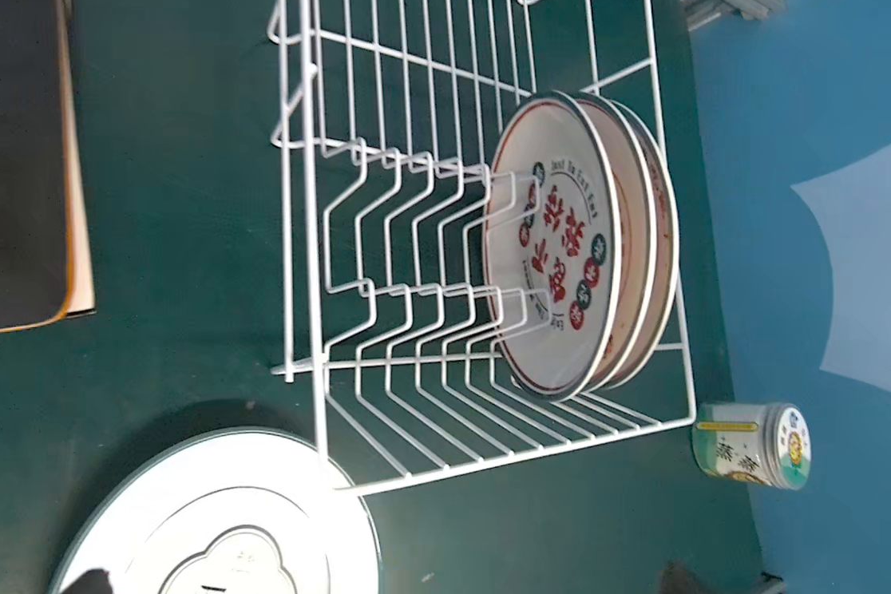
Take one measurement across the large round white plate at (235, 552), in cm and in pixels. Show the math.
True span ≈ 19.0 cm
Edges: (58, 570), (378, 570)
Span in the image = 378 − 58 = 320 px
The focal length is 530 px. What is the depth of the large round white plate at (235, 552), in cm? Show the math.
Distance = focal length × true span ÷ span in the image = 530 × 19.0 ÷ 320 = 31.5 cm
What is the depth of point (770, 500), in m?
0.69
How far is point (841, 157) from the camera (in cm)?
63.4
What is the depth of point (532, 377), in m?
0.40
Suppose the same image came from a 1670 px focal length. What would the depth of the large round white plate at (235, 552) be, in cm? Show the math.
Distance = focal length × true span ÷ span in the image = 1670 × 19.0 ÷ 320 = 99.2 cm
